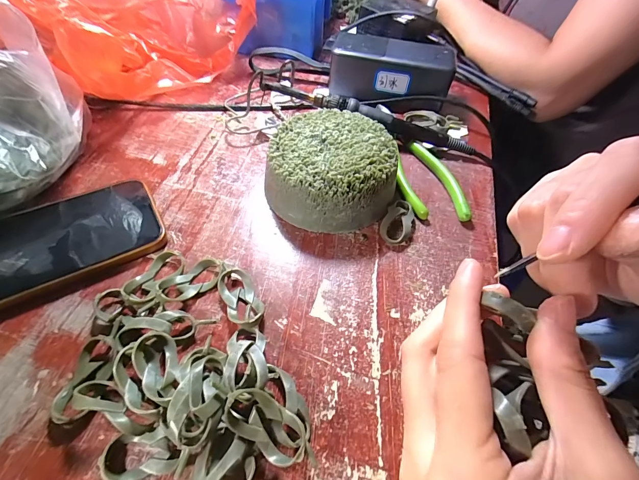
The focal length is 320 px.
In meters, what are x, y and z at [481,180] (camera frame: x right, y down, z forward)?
(0.153, -0.056, 0.298)

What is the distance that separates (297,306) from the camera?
0.213 m

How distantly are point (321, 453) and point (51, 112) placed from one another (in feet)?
0.895

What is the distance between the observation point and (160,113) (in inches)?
12.97

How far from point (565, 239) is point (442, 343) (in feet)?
0.173

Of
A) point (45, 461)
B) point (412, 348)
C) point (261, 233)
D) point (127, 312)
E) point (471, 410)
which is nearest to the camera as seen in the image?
point (471, 410)

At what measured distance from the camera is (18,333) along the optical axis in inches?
7.59

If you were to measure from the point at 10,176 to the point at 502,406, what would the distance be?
30.7 centimetres

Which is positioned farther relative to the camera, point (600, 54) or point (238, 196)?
point (600, 54)

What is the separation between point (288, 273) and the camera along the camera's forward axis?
0.228 meters

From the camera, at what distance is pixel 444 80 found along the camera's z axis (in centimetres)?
32.9

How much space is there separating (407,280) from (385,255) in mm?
25

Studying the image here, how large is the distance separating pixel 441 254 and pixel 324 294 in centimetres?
9.8

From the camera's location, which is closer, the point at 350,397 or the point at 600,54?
the point at 350,397

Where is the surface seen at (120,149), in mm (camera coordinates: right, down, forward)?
(-186, -85, 295)

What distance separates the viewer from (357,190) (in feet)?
0.743

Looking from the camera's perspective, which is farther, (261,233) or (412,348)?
(261,233)

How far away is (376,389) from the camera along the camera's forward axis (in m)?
0.184

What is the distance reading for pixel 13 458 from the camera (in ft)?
0.515

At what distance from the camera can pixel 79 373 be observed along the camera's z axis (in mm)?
177

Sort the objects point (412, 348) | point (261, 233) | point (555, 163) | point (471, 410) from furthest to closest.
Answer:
point (555, 163) → point (261, 233) → point (412, 348) → point (471, 410)

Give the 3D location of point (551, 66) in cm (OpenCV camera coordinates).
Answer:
(25.7, -19.2, 34.9)

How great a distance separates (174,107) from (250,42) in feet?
0.467
